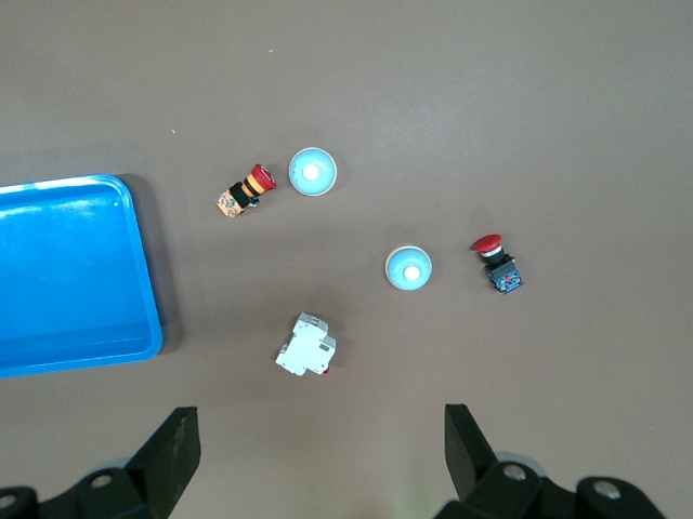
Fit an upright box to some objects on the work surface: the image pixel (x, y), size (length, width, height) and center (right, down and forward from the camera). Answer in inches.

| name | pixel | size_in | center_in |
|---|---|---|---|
| blue round cap | [312, 171] | [2.3, 2.2, 1.4] | [-1.7, -4.6, 21.7] |
| red and blue toy figure | [501, 270] | [3.3, 1.5, 1.2] | [8.2, 0.2, 22.6] |
| blue round cap | [408, 268] | [2.4, 2.3, 1.0] | [3.4, 0.5, 22.9] |

